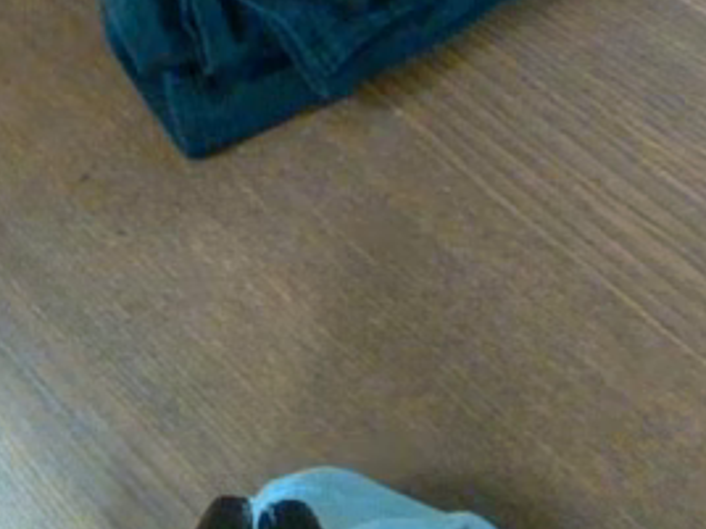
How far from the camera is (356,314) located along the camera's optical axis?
0.982ft

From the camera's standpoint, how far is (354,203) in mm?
314

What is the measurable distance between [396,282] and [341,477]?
2.73 inches

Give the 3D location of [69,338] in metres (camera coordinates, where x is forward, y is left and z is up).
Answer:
(0.307, 0.105, -0.027)

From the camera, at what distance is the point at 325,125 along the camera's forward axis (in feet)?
1.070

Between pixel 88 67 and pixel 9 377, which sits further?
pixel 88 67

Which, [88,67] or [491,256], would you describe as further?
[88,67]

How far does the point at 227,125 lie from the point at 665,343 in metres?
0.168

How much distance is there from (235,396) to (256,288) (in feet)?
0.129

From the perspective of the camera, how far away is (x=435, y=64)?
330 millimetres

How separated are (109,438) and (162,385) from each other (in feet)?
0.084

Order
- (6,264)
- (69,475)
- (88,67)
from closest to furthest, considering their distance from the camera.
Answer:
(69,475) → (6,264) → (88,67)

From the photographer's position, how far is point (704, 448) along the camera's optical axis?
0.896 ft

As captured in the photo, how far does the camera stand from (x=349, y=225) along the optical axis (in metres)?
0.311

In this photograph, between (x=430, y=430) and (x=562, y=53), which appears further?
(x=562, y=53)

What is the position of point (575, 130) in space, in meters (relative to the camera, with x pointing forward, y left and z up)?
(0.314, -0.078, 0.048)

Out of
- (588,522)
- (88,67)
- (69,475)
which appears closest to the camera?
(588,522)

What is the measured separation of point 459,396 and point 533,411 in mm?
23

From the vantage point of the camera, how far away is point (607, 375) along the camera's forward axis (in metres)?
0.284

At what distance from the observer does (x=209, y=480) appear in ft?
0.933

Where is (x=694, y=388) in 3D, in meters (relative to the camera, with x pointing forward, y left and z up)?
(0.280, -0.105, -0.038)

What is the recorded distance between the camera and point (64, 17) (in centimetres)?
35.9
